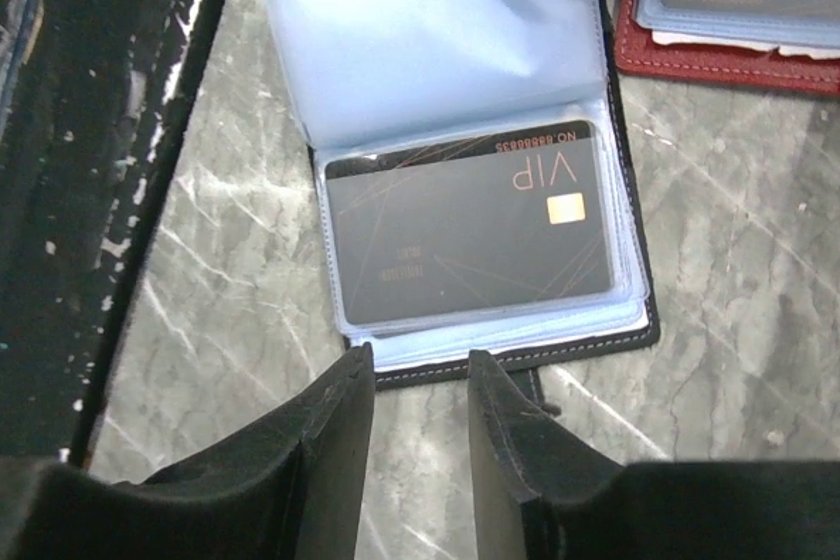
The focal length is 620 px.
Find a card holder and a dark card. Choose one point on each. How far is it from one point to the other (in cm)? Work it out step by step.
Card holder: at (444, 43), depth ~ 19.4 cm
Dark card: at (468, 216), depth ~ 19.6 cm
Offset across the image ~ 5.5 cm
Depth offset = 19.6 - 19.4 = 0.2 cm
Total distance = sqrt(offset across the image**2 + depth offset**2) = sqrt(5.5**2 + 0.2**2) = 5.5 cm
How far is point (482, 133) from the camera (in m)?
0.19
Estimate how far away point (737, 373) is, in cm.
20.0
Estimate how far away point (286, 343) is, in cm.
21.8
